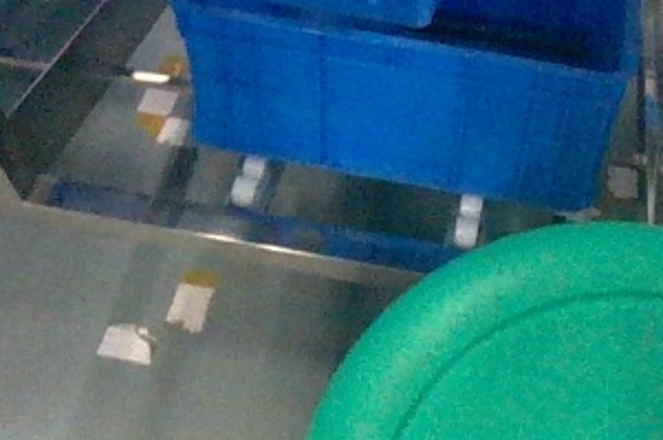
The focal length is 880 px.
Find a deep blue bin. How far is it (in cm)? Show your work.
Location: (490, 102)
Edges: (180, 22), (621, 98)
Apparent size = sqrt((621 - 180)**2 + (98 - 22)**2) = 448 px
Physical size ~ 40.6 cm
Distance = focal length * physical size / apparent size = 880 * 40.6 / 448 = 79.8 cm
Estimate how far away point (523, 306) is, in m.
0.06
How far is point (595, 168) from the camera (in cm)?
85.7
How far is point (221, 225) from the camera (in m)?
0.86
